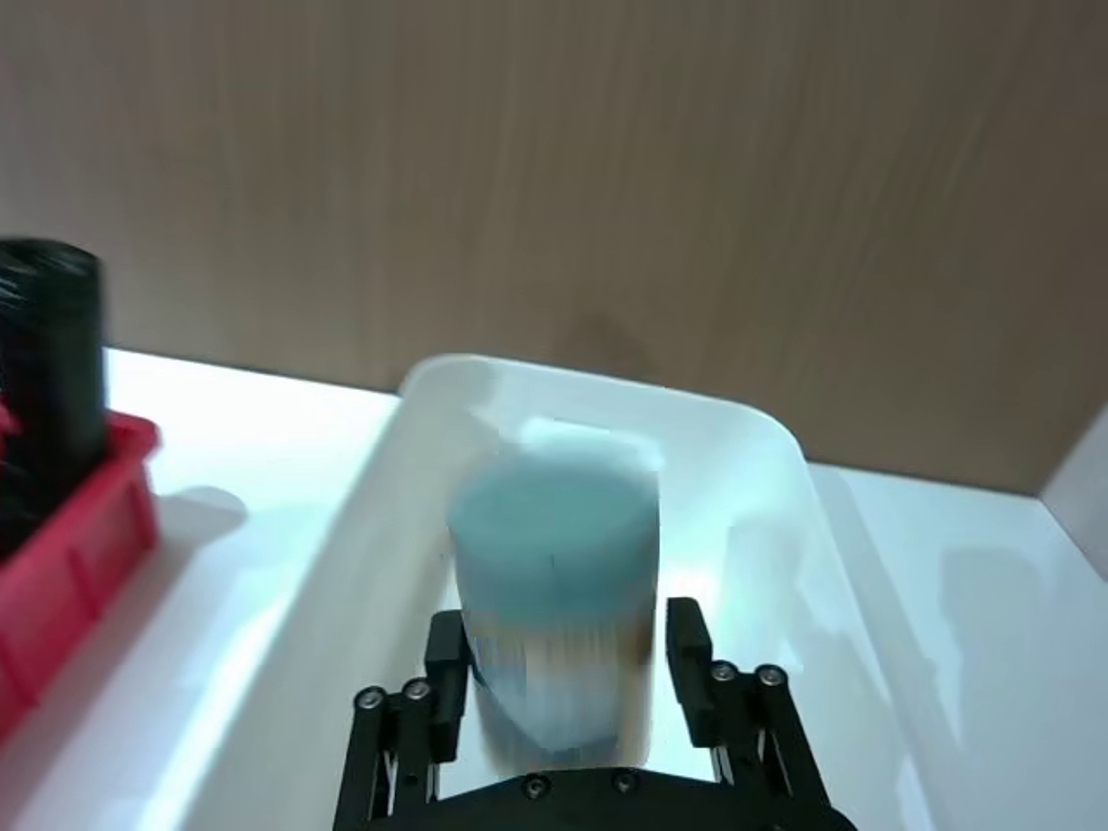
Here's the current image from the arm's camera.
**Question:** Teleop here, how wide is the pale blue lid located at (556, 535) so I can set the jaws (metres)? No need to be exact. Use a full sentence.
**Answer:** For the pale blue lid located at (556, 535), the width is 0.04 m.

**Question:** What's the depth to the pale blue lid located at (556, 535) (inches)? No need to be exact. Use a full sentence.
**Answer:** The range from the camera to the pale blue lid located at (556, 535) is 5 in.

